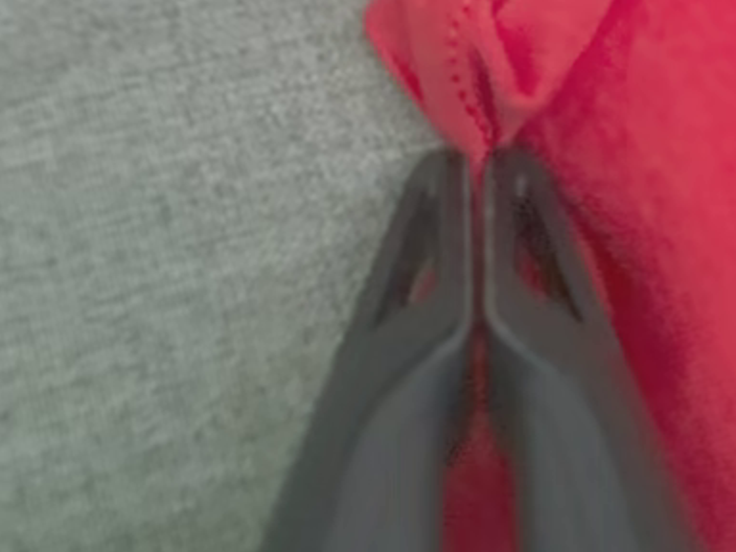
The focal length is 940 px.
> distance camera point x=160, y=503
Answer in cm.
roughly 9.8 cm
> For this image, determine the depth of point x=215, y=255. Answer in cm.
roughly 9.7 cm
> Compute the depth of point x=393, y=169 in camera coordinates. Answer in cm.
roughly 9.6 cm
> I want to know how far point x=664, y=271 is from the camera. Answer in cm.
roughly 9.3 cm
